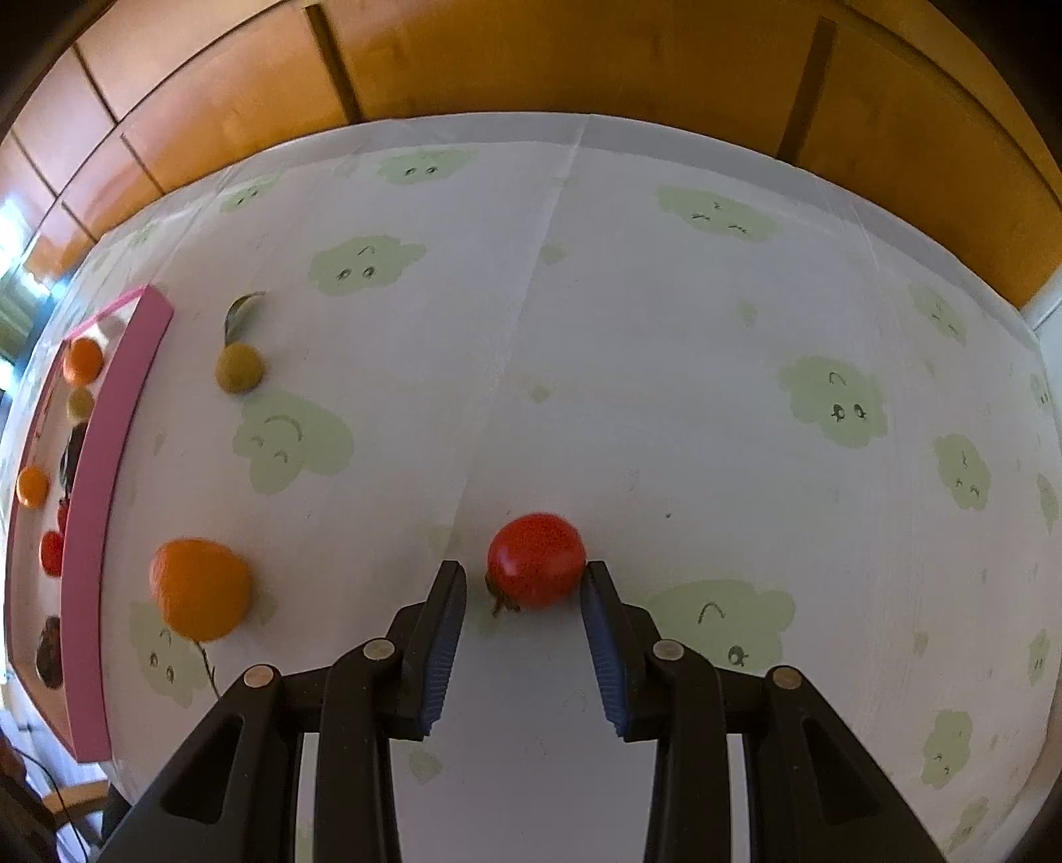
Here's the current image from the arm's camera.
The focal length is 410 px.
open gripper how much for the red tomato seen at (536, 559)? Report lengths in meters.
0.030
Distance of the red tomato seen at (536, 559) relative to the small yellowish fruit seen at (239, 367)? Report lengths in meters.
0.154
